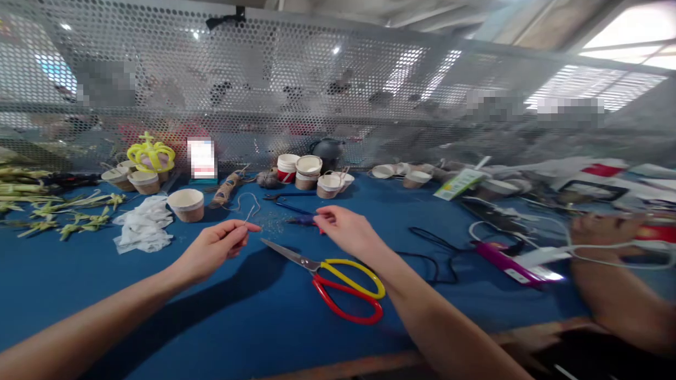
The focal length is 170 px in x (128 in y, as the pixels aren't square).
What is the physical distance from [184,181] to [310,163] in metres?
0.410

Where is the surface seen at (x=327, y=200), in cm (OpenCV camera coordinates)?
(-3.0, 4.4, 56.2)

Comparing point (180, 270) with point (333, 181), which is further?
point (333, 181)

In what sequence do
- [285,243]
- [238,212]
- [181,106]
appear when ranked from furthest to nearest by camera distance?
[181,106]
[238,212]
[285,243]

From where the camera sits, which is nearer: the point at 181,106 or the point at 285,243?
the point at 285,243

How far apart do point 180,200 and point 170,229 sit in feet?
0.306

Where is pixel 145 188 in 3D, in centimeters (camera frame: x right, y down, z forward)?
(-48.4, -0.4, 30.9)

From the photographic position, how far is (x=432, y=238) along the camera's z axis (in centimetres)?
53.9

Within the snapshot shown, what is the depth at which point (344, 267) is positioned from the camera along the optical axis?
35.9cm

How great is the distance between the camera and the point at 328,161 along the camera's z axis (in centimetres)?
59.2

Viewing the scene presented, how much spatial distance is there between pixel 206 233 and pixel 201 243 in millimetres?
17

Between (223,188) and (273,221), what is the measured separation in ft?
0.623

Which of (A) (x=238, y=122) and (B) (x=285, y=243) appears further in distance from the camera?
(A) (x=238, y=122)

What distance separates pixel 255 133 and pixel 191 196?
1.531 ft

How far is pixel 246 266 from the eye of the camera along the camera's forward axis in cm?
28.4

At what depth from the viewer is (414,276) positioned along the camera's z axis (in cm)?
26.7

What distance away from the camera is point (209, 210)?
0.383m

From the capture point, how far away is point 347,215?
0.957ft

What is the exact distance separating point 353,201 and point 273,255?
0.347 meters

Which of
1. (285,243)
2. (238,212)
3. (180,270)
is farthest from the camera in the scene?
(238,212)

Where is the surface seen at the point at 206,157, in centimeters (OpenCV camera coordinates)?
(-39.9, -14.0, 45.2)

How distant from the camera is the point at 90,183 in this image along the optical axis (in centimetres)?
27.0

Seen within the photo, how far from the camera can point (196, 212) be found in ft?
1.011
